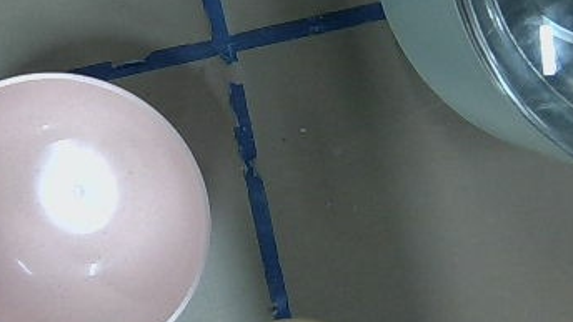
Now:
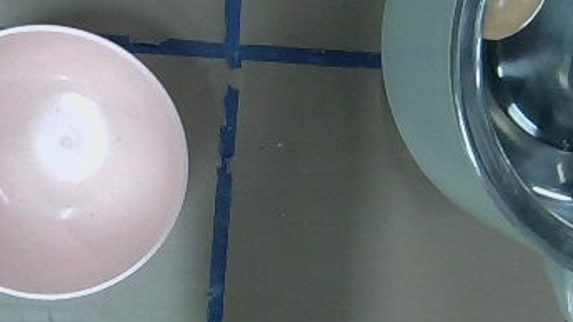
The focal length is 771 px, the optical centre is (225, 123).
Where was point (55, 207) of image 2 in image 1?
[85, 263]
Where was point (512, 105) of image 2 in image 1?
[541, 17]
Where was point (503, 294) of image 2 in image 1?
out of view
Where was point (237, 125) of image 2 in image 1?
[251, 123]
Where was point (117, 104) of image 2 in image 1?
[116, 137]
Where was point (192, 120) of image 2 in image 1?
[202, 131]
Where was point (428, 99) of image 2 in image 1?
[445, 37]
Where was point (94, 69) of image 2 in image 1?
[79, 107]
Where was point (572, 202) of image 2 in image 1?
out of view
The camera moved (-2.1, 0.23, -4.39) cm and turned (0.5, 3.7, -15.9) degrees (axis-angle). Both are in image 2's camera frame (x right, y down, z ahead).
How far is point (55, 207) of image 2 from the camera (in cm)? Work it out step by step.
Match in image 1: (85, 263)
Lens distortion: small
With the camera's turn undone = (85, 263) rotated by (-0.5, -3.7, 15.9) degrees = (-1, 221)
Disparity in x = -1 − 55 = -56 px
Pixels from centre = -1 − 225 = -226 px
Depth = (focal length × move right − pixels from centre × move ahead) / disparity = (771 × (-2.1) − (-226) × (-4.39)) / (-56) = (-1619.1 − 992.14) / (-56) = -2611.24 / (-56) = 46.6 cm
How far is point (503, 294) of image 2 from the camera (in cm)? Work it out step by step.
Match in image 1: out of view, so can't triangulate
Estimated depth ≈ 50.8 cm
